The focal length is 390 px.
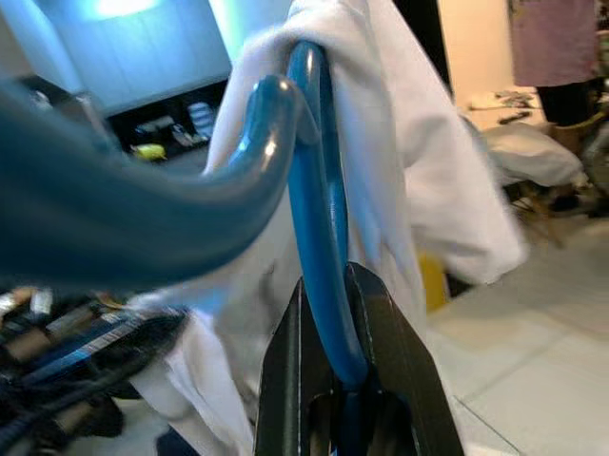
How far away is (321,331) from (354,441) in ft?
0.072

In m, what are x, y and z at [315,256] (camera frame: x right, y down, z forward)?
(0.002, 0.005, 0.061)

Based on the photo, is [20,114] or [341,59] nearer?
[20,114]

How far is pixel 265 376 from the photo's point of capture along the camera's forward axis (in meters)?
0.068

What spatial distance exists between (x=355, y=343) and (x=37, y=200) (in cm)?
5.0

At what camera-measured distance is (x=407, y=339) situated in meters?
0.071

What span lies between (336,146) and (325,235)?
0.035 m

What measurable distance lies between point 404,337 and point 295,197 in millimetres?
34

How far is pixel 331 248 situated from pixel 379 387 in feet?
0.080

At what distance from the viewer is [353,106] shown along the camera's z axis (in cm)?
10.2

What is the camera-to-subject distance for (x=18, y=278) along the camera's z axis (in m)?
0.049

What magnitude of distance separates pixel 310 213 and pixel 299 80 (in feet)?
0.114

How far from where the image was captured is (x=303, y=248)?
0.201 feet

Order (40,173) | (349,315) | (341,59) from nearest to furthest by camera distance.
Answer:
(40,173) → (349,315) → (341,59)

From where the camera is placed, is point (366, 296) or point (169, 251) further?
point (366, 296)

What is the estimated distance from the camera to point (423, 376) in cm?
6.6

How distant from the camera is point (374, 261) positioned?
12.3 cm

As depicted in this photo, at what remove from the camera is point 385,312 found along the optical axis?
0.248 feet

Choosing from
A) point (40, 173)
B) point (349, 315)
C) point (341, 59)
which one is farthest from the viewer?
point (341, 59)

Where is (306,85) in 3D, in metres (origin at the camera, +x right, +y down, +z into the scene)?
(0.001, -0.028, 0.077)

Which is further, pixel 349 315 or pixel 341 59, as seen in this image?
pixel 341 59

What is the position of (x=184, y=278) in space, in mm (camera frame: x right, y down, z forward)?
(-16, 8, 54)

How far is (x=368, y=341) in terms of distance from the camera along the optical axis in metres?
0.070
